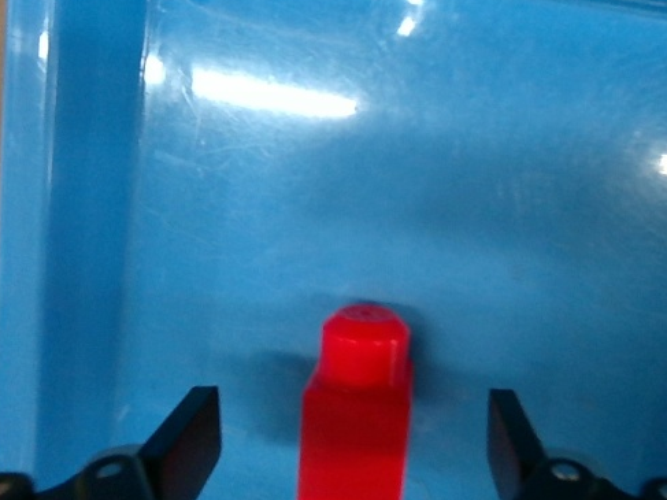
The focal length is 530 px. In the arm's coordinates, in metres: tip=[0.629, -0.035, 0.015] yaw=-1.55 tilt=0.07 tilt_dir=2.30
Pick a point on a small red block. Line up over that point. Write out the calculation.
Small red block: pixel (355, 428)
Going straight down, the gripper lands at: (353, 427)
Offset right in the image ≈ 0.002 m
Offset up in the image ≈ 0.004 m
Image right, in the arm's axes = (cos(yaw), sin(yaw)) = (cos(-1.55), sin(-1.55)) = (0.021, -1.000)
Image up, in the arm's axes = (-sin(yaw), cos(yaw)) = (1.000, 0.021)
Move = offset right × image right + offset up × image up = 0.002 × (0.021, -1.000) + 0.004 × (1.000, 0.021) = (0.004, -0.002) m
New position = tip + move = (0.629, -0.035) + (0.004, -0.002) = (0.633, -0.037) m
Distance to move = √(0.004² + (-0.002)²) = 0.004 m
Lined up already (within 0.02 m)? 0.004 < 0.02, so yes
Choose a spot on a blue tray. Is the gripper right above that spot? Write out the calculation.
Blue tray: pixel (80, 166)
Going straight down, the gripper lands at: (353, 427)
Offset right in the image ≈ -0.080 m
Offset up in the image ≈ 0.082 m
Image right, in the arm's axes = (cos(yaw), sin(yaw)) = (cos(-1.55), sin(-1.55)) = (0.021, -1.000)
Image up, in the arm's axes = (-sin(yaw), cos(yaw)) = (1.000, 0.021)
Move = offset right × image right + offset up × image up = -0.080 × (0.021, -1.000) + 0.082 × (1.000, 0.021) = (0.080, 0.082) m
New position = tip + move = (0.629, -0.035) + (0.080, 0.082) = (0.709, 0.047) m
Distance to move = √(0.080² + 0.082²) = 0.115 m
Lined up (within 0.02 m)? 0.115 ≥ 0.02, so no
